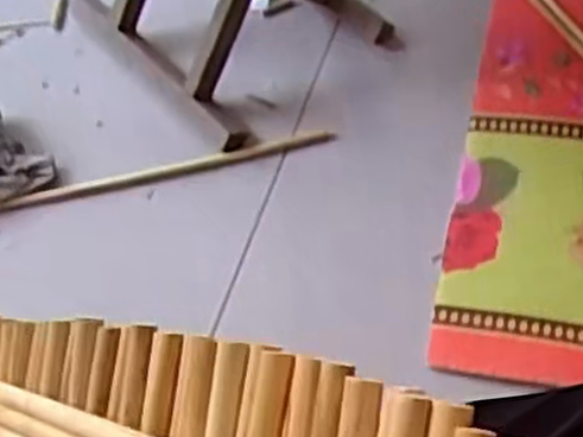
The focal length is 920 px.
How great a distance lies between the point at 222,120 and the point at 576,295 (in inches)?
14.84

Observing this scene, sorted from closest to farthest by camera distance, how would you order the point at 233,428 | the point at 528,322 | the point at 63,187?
the point at 233,428, the point at 528,322, the point at 63,187

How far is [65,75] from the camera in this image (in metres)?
0.96

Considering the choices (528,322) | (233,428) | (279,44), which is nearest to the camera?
(233,428)

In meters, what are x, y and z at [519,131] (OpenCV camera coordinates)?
(0.220, -0.085, 0.870)

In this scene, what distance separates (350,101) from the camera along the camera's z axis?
93.6 centimetres

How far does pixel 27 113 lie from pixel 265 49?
0.25m

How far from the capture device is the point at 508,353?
2.467 ft

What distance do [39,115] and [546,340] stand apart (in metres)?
0.55

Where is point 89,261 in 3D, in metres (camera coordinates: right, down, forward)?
(-0.196, 0.043, 0.935)

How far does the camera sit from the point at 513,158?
85.7 centimetres

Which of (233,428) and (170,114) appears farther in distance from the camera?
(170,114)

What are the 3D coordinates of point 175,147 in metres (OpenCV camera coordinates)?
(-0.114, -0.070, 0.940)

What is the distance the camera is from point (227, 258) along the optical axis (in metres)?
0.96

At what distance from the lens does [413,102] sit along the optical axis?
37.31 inches

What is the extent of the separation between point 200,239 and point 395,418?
759 millimetres

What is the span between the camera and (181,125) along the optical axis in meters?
0.93

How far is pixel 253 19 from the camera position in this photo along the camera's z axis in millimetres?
988

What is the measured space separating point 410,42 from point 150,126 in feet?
0.91

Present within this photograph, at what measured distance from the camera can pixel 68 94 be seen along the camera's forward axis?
96.3 centimetres

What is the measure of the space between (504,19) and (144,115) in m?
0.37
